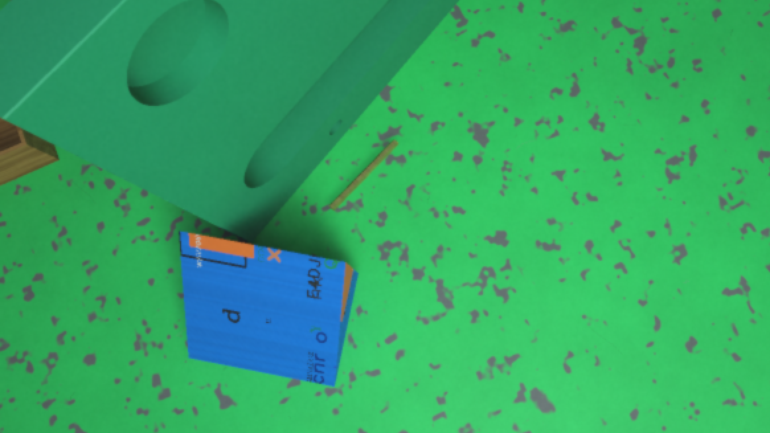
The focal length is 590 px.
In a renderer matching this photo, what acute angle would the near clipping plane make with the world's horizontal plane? 11 deg
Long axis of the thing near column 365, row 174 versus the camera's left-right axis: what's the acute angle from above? 47 deg
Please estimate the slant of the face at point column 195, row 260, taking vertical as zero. 47 deg
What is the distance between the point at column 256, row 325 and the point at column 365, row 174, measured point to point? 11 centimeters
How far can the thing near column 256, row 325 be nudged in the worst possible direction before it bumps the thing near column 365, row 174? 3 centimeters
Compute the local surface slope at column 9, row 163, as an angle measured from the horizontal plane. 90 deg
